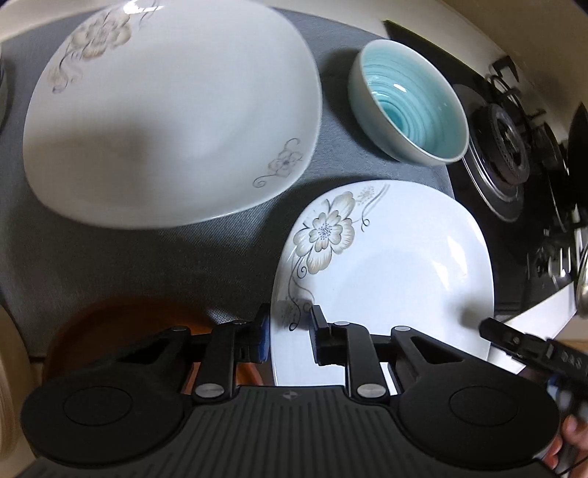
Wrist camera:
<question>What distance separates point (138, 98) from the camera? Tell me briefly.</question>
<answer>Looks like 134 mm.</answer>
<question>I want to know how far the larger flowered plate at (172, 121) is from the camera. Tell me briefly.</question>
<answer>141 mm or so.</answer>
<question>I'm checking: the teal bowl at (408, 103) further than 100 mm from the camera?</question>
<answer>yes</answer>
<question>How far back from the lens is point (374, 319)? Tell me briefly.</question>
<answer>Depth: 172 mm.</answer>
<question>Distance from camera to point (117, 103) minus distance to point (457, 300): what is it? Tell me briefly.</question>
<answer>I'd say -64 mm.</answer>
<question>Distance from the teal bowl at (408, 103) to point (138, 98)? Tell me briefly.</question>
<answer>It's about 209 mm.</answer>
